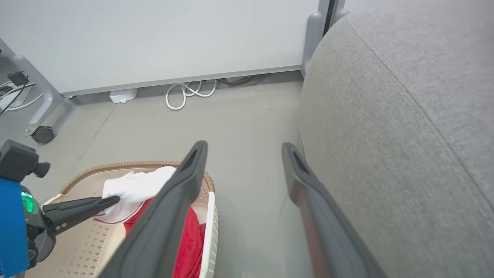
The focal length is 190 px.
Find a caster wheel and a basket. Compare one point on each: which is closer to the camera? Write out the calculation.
Caster wheel: at (43, 135), depth: about 64.2 cm
Basket: at (115, 166), depth: about 36.4 cm
Depths: 36.4 < 64.2
Closer: basket
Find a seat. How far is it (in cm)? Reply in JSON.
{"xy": [405, 135], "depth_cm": 14.5}
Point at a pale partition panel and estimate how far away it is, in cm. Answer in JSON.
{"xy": [154, 39], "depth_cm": 58.1}
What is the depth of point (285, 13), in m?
0.540
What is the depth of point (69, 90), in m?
0.711
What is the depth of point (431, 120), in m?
0.135
